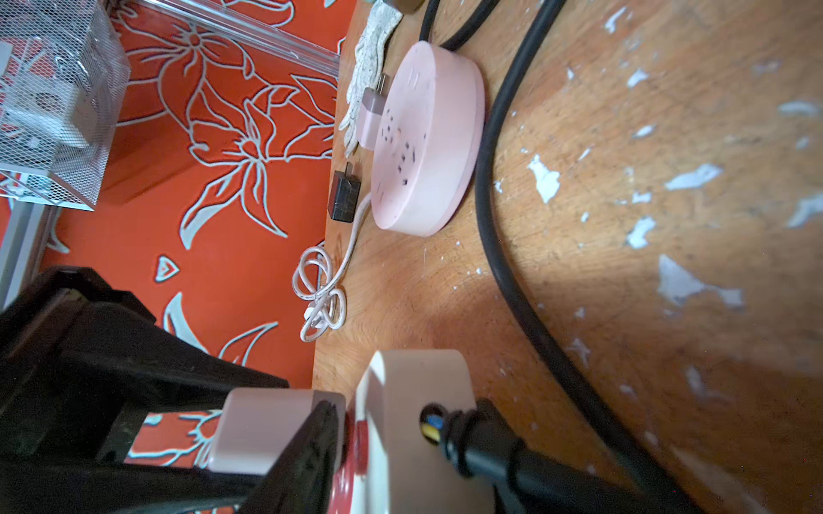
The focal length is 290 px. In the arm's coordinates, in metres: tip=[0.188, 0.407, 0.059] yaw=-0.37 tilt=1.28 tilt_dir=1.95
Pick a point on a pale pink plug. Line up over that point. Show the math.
Pale pink plug: at (263, 428)
Spot straight below the gripper: (404, 414)
Gap right in the image ≈ -0.025 m
Gap up in the image ≈ -0.005 m
Image right, in the arm's axes = (cos(yaw), sin(yaw)) = (cos(-0.37), sin(-0.37)) = (0.932, -0.362)
Image up, in the arm's axes = (-sin(yaw), cos(yaw)) = (0.362, 0.932)
Move = gap right × image right + gap up × image up = -0.025 × (0.932, -0.362) + (-0.005) × (0.362, 0.932) = (-0.025, 0.004) m
Goal = tip + move = (0.188, 0.407) + (-0.025, 0.004) = (0.163, 0.411) m
Distance to move = √((-0.025)² + 0.004²) = 0.025 m
Lined up before the move (within 0.02 m)? 0.025 ≥ 0.02, so no
